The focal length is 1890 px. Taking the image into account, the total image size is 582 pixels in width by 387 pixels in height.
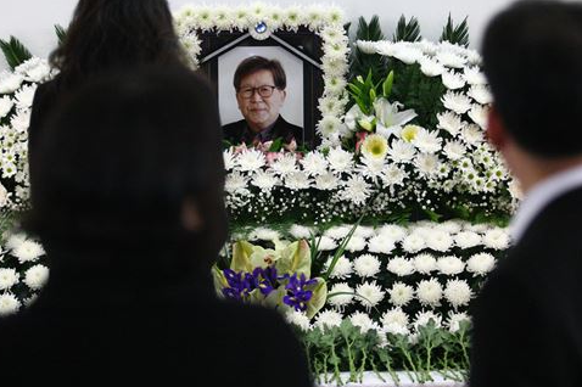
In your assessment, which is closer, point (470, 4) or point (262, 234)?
point (262, 234)

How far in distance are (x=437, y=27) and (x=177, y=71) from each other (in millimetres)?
6662

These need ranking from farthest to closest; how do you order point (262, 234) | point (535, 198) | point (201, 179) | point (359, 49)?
point (359, 49), point (262, 234), point (535, 198), point (201, 179)

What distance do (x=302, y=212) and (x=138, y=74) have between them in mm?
4780

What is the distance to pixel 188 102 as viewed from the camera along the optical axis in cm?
209

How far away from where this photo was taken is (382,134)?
7156 millimetres

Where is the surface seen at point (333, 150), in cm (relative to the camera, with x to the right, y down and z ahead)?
(16, -16, 709)

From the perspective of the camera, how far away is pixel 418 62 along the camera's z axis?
772 centimetres

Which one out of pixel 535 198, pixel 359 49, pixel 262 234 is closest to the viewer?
pixel 535 198

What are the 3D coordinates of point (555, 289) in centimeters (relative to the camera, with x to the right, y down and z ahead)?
(31, 11, 224)

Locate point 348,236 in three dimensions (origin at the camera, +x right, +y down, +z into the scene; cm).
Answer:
(19, 14, 608)

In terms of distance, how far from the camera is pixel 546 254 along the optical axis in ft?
7.53

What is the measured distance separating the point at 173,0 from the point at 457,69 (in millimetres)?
1588

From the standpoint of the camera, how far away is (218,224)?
214 cm

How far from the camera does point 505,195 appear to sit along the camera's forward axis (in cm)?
698

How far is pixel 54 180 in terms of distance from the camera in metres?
2.03

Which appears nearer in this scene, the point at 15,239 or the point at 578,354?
the point at 578,354

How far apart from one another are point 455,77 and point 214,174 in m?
5.41

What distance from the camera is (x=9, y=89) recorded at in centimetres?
743

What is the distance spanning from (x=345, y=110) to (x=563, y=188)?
559 cm

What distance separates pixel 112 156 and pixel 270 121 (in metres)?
5.97

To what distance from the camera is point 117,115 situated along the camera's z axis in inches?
80.1

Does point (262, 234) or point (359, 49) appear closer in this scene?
point (262, 234)
